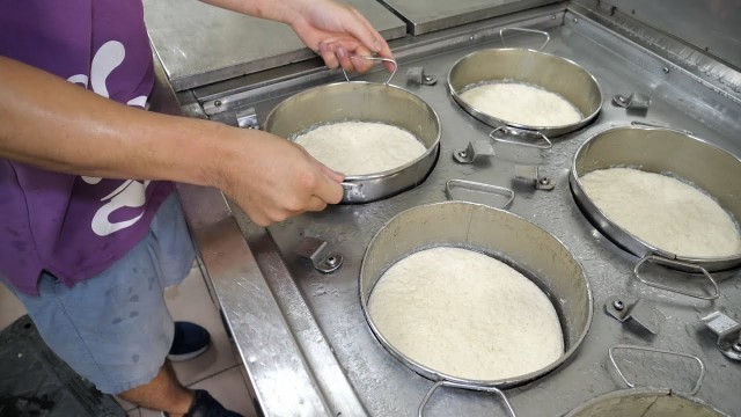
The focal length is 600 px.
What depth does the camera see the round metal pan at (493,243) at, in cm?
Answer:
Roughly 63.6 centimetres.
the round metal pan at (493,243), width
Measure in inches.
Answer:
About 9.1 inches, judging by the image.
